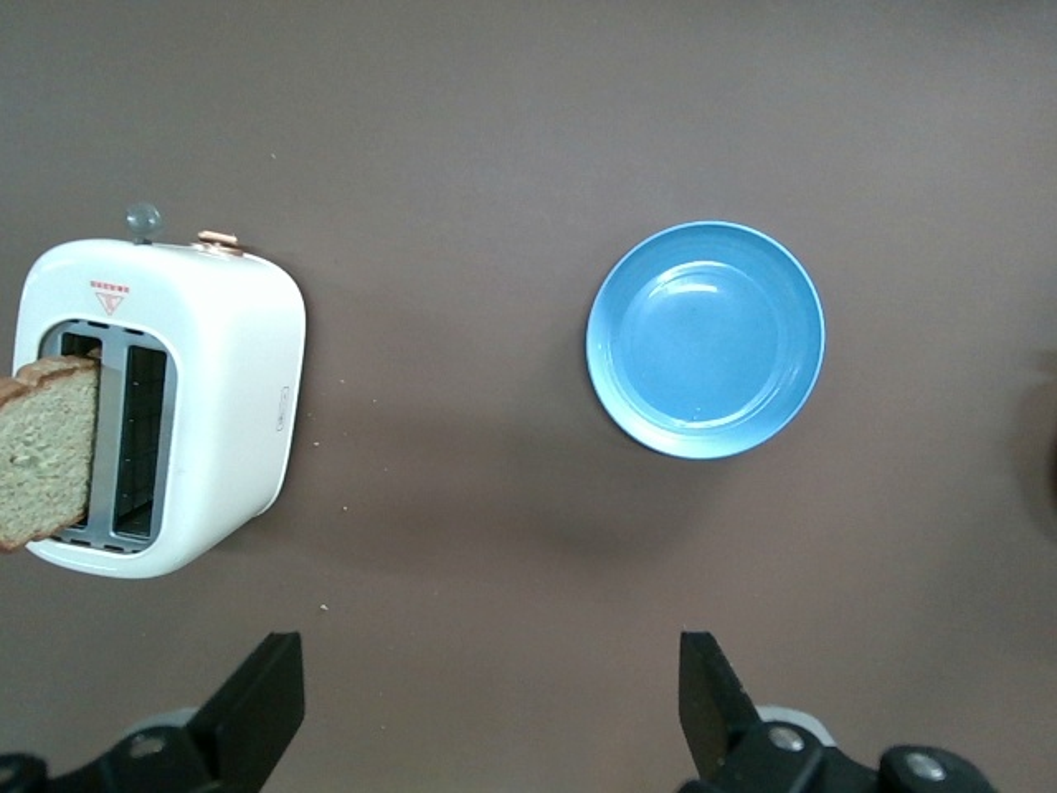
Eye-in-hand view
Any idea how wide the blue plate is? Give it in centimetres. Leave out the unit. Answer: 19.6
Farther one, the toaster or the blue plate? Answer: blue plate
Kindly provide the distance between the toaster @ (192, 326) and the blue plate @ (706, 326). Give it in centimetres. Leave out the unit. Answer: 39.1
